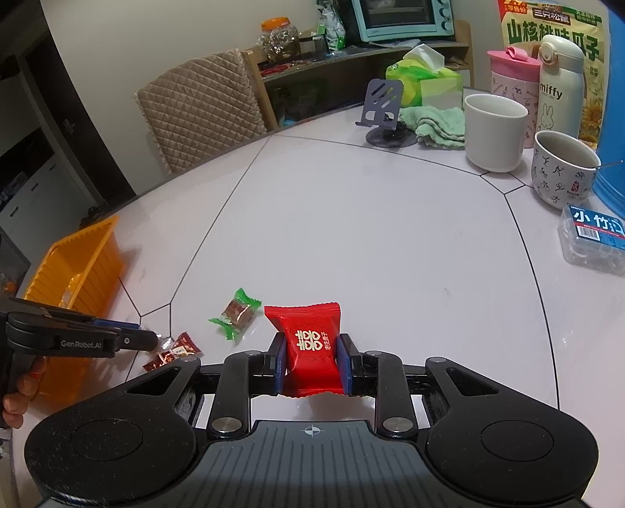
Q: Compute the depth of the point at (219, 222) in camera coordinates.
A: Roughly 37.0 cm.
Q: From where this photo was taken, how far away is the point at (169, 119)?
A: Roughly 89.8 cm.
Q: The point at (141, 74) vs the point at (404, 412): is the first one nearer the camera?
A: No.
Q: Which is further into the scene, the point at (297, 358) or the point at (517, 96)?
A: The point at (517, 96).
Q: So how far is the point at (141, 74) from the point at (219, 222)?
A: Roughly 111.1 cm.
